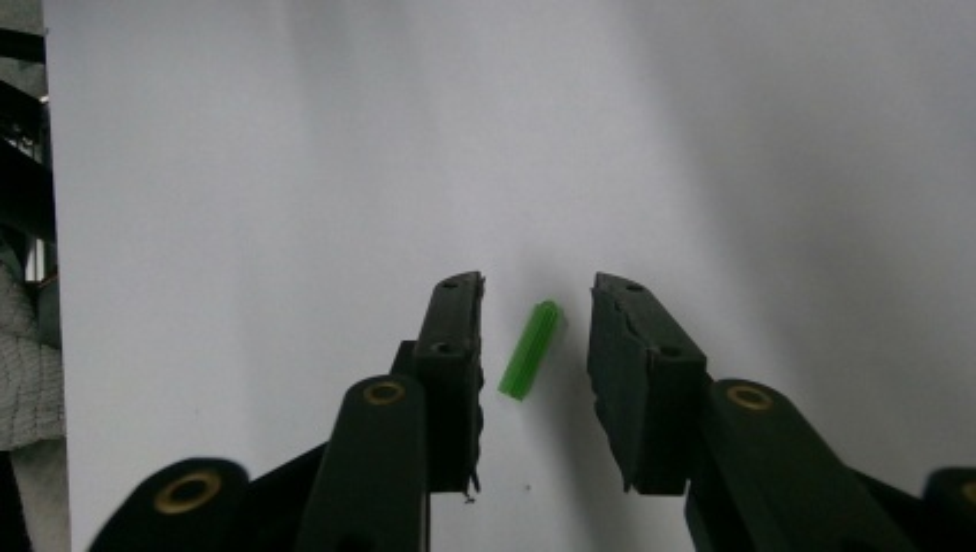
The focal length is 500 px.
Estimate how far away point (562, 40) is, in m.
0.149
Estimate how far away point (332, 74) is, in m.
0.164
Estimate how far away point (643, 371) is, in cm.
7.2
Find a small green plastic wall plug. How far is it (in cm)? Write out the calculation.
Position in the image: (530, 348)
Edges: (510, 397), (551, 302)
Size in the image = sqrt((551 - 510)^2 + (397 - 302)^2) = 103 px
True size ≈ 2.5 cm
Depth = focal length * true size / size in the image = 500 * 2.5 / 103 = 12.1 cm
